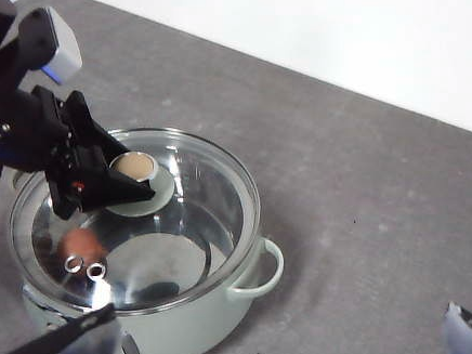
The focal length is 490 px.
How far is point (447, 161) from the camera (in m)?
0.776
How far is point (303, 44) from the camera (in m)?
0.854
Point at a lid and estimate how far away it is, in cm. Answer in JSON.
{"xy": [146, 263], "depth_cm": 56.7}
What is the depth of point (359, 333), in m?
0.572
